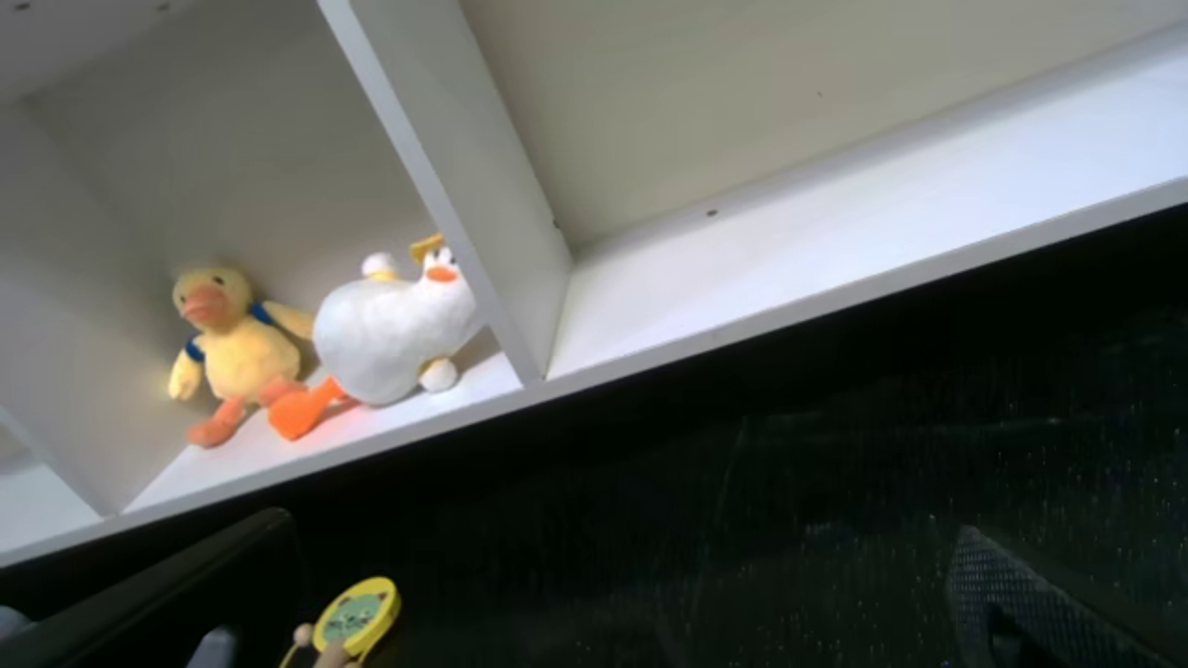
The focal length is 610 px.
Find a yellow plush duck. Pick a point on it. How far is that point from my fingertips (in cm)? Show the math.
Where the fingertips would meet: at (592, 526), depth ≈ 9.9 cm
Yellow plush duck: at (249, 355), depth ≈ 44.6 cm
Ahead = object depth − fingertip depth = 44.6 − 9.9 = 34.7 cm
Right of the fingertips ≈ -25.2 cm
Down from the fingertips ≈ -1.9 cm
Total distance = √(ahead² + right² + down²) = √(34.7² + (-25.2)² + (-1.9)²) = 42.9 cm
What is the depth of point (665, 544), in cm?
31.6
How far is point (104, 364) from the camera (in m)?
0.421
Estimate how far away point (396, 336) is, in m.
0.347
